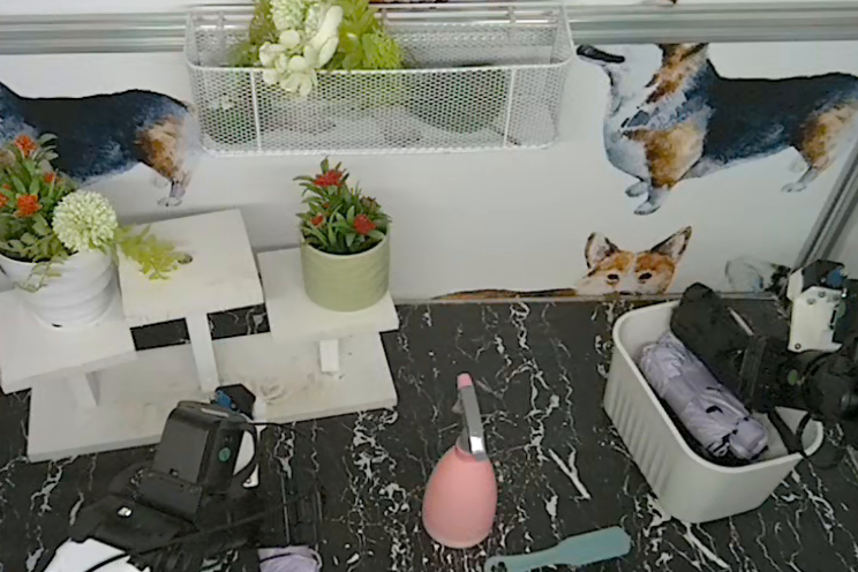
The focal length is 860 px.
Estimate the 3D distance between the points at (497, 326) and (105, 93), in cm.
59.9
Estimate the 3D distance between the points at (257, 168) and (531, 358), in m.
0.469
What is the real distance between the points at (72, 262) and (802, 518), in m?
0.882
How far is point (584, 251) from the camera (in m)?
1.230
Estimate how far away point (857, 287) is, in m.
0.747
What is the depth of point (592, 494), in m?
1.042
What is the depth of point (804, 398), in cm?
81.1
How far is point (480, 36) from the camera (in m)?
0.935
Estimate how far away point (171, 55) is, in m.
0.943
